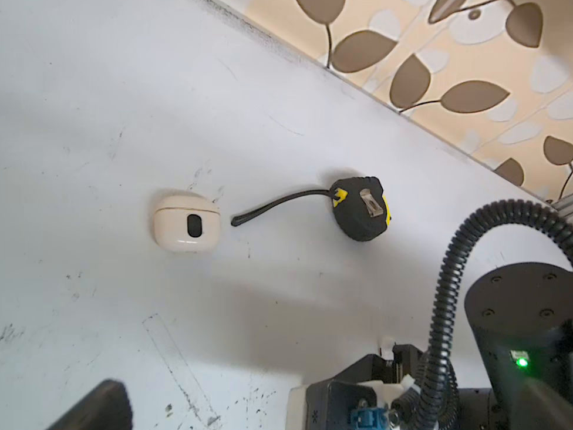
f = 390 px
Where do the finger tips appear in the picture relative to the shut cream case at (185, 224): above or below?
below

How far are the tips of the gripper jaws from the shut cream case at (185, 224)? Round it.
25 centimetres

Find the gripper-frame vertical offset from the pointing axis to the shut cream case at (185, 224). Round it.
8 centimetres down

